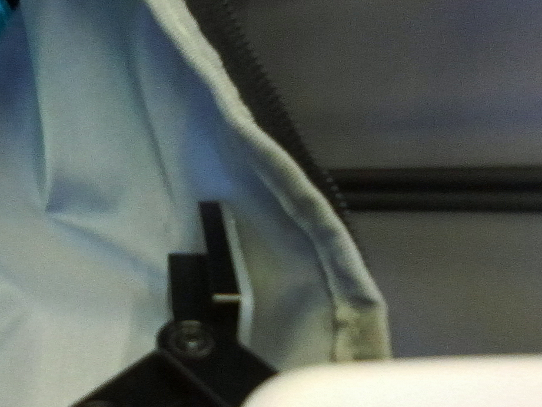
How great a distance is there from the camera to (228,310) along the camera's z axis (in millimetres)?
109

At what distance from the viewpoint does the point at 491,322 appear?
62.4 cm

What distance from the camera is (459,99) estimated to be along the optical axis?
65.0 cm

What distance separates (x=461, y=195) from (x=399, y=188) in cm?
5.8

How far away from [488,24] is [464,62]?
0.128 feet

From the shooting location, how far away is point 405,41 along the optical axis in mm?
667

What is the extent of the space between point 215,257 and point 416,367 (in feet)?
0.16

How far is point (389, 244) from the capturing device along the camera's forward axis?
26.44 inches

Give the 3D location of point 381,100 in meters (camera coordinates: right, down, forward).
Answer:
(0.110, -0.106, 0.677)

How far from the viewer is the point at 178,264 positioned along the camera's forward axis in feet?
0.42

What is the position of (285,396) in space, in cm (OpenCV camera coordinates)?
(0.2, 2.4, 7.7)

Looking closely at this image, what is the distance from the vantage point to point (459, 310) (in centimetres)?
63.6

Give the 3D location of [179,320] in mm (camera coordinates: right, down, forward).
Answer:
(-16, 21, 109)

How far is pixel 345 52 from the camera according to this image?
690mm

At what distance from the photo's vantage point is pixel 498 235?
2.102 ft

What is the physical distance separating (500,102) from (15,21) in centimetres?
50.5

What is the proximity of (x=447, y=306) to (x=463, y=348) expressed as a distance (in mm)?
42

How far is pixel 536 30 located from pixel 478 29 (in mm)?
48
